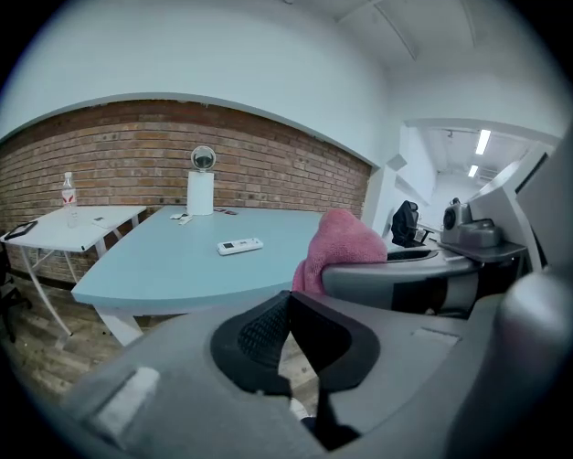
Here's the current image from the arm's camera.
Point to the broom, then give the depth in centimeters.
Not in the image.
Locate the cloth and estimate the distance from the camera (centimeters).
(337,252), 10.4 centimetres
